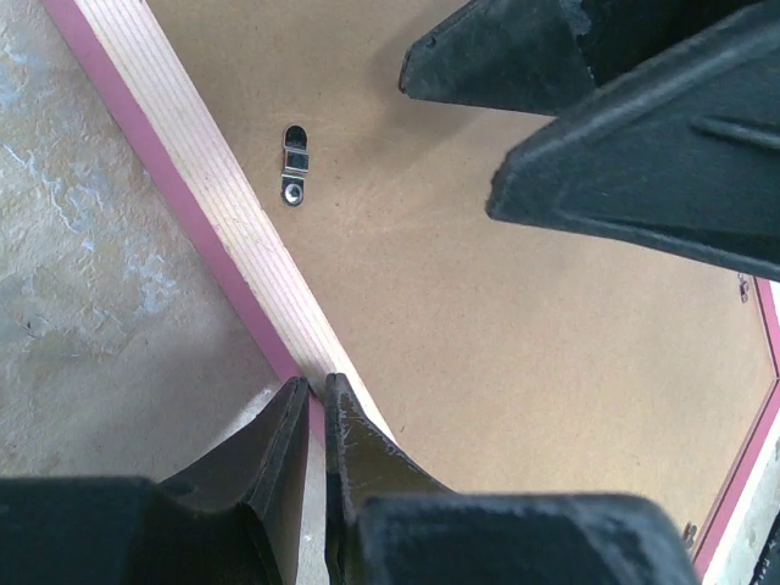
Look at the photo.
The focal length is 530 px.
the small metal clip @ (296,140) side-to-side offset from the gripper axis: left by 0.7 centimetres
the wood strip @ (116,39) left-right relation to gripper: left
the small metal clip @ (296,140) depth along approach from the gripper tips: 5.8 centimetres
